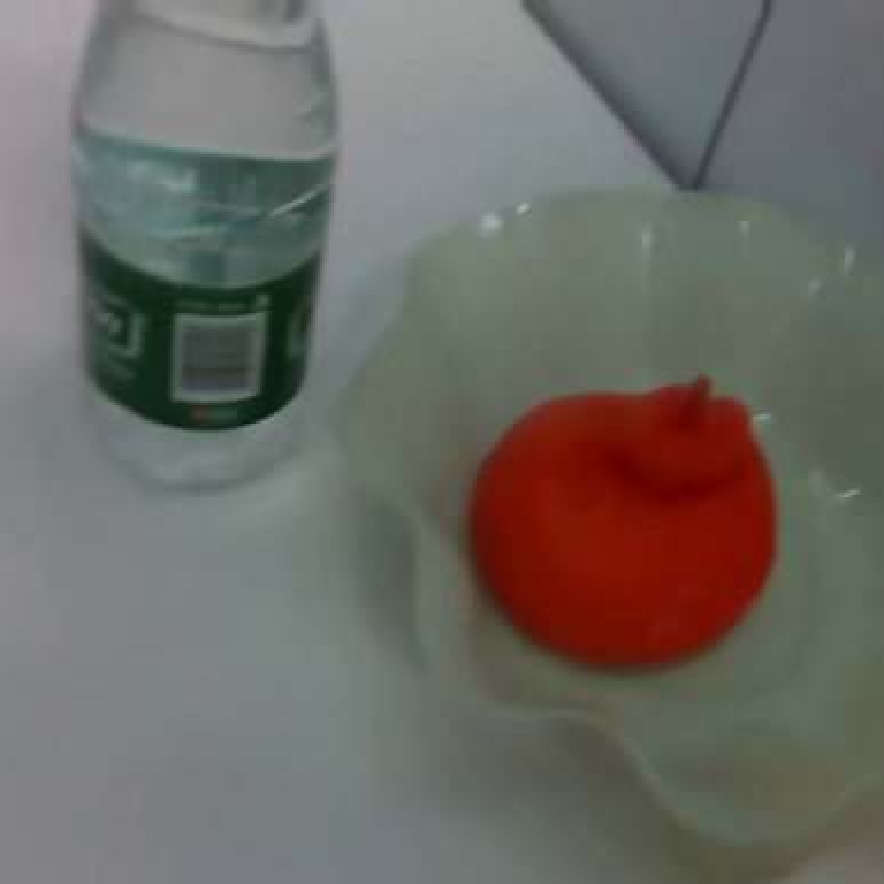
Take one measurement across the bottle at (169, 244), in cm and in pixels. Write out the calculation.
Actual span ~ 5.6 cm
Opposite edges: (79, 244), (323, 244)
Span in the image = 323 - 79 = 244 px
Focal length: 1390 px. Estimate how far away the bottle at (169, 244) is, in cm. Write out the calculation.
Depth = focal length * actual span / span in the image = 1390 * 5.6 / 244 = 31.9 cm
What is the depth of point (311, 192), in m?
0.328
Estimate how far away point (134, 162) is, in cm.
31.0
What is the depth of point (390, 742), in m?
0.366
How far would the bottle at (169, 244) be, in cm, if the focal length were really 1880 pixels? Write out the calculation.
Depth = focal length * actual span / span in the image = 1880 * 5.6 / 244 = 43.1 cm
